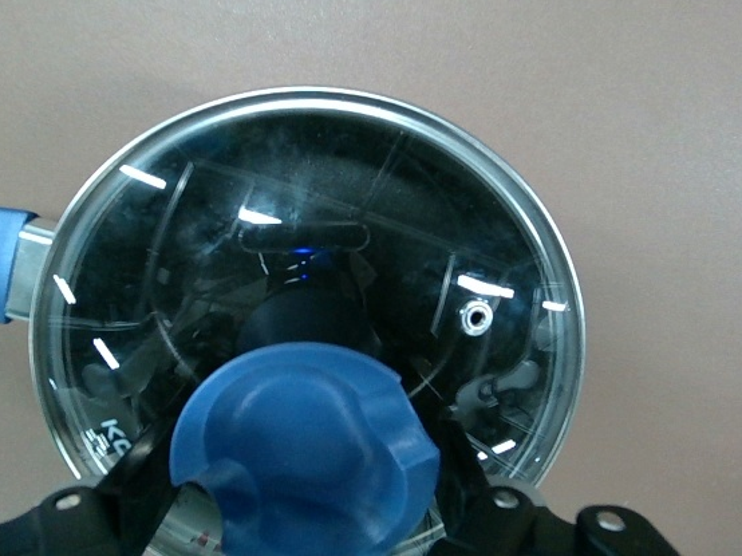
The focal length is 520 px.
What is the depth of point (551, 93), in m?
0.231
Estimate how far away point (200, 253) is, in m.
0.160
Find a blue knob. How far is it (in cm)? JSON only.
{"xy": [304, 449], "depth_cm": 11.6}
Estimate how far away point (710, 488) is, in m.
0.281
